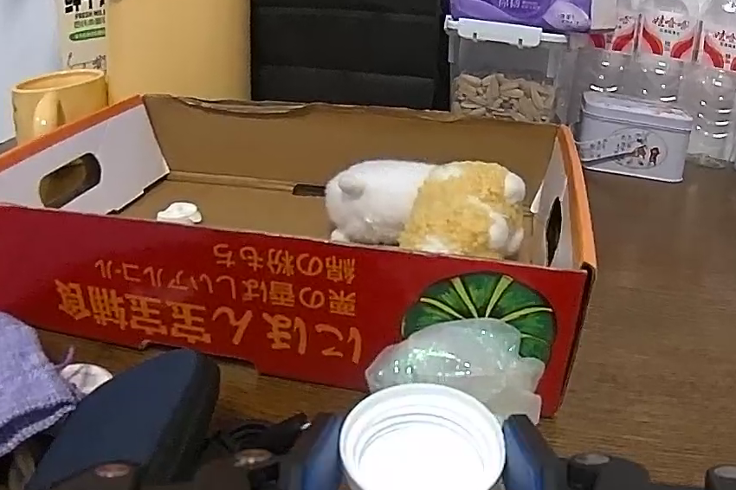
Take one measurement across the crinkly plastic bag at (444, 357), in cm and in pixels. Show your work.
Physical size ≈ 5.0 cm
Edge pixels: (390, 346), (539, 378)
Size in pixels = √((539 − 390)² + (378 − 346)²) = 152 px
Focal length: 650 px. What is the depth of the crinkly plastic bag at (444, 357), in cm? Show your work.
Depth = focal length × physical size ÷ size in pixels = 650 × 5.0 ÷ 152 = 21.4 cm
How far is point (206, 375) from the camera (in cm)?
20.3
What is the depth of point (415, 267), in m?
0.235
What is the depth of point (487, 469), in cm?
11.8
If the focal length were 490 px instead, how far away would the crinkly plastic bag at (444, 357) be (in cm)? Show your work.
Depth = focal length × physical size ÷ size in pixels = 490 × 5.0 ÷ 152 = 16.1 cm
